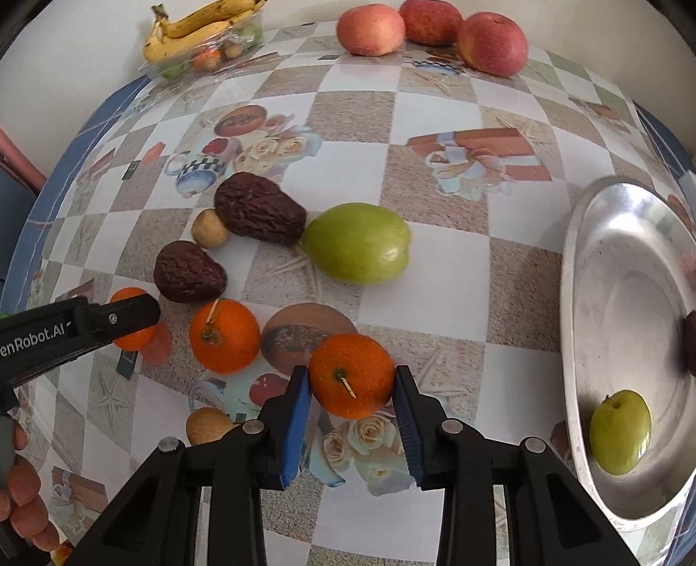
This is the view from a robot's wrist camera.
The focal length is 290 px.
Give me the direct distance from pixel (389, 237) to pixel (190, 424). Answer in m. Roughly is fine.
Roughly 0.13 m
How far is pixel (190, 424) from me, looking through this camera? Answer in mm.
Roughly 109 mm
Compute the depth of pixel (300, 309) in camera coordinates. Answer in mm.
Roughly 146 mm
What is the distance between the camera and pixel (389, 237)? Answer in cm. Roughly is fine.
Roughly 12 cm
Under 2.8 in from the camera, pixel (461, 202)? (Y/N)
N
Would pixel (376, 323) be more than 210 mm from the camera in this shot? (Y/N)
N
